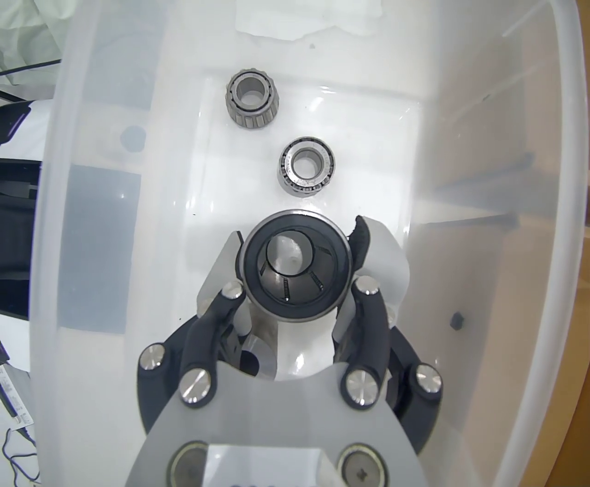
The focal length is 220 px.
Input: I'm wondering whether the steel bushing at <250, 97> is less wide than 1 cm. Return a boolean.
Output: False
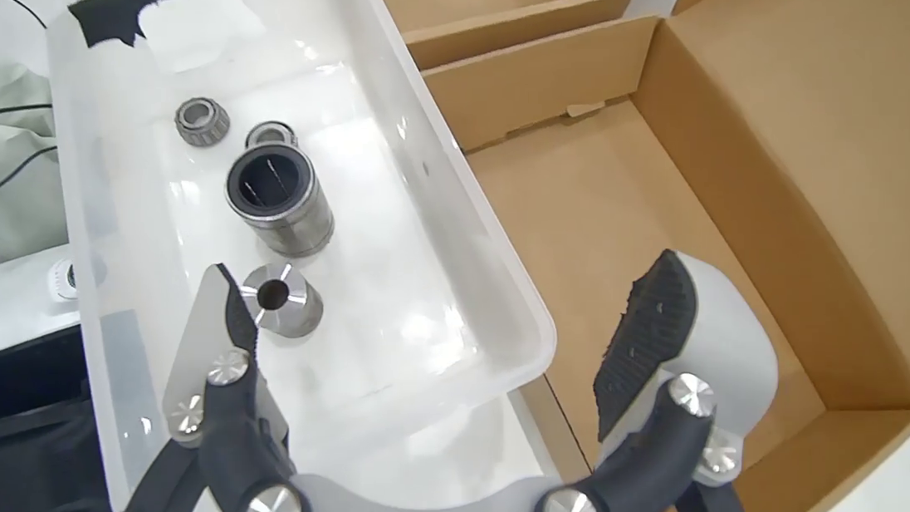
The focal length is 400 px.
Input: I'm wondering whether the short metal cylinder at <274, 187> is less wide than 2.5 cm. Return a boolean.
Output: False
